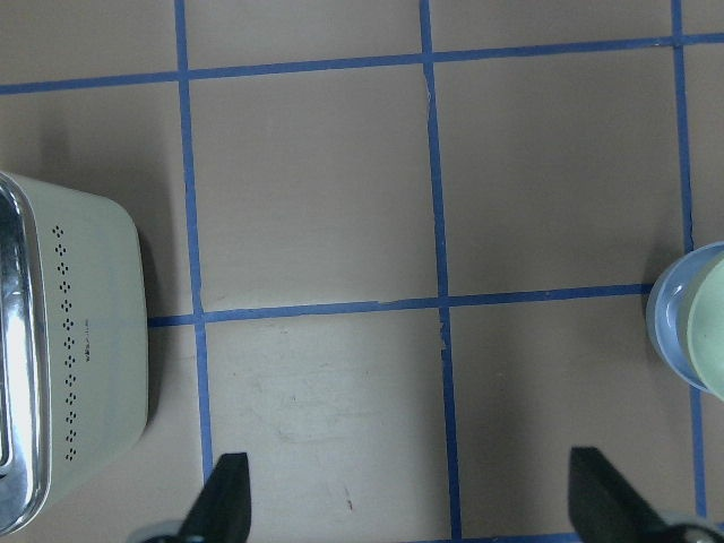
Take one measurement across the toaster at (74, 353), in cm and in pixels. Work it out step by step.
True span ≈ 22.8 cm
Endpoints: (74, 190), (74, 485)
Apparent span = 485 − 190 = 295 px
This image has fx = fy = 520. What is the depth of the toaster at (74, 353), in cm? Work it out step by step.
Depth = focal length × true span / apparent span = 520 × 22.8 / 295 = 40.2 cm
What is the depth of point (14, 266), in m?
0.344
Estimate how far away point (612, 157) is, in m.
0.510
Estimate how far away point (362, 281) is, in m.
0.516
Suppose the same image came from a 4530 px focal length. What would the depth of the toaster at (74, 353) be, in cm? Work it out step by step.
Depth = focal length × true span / apparent span = 4530 × 22.8 / 295 = 350.1 cm
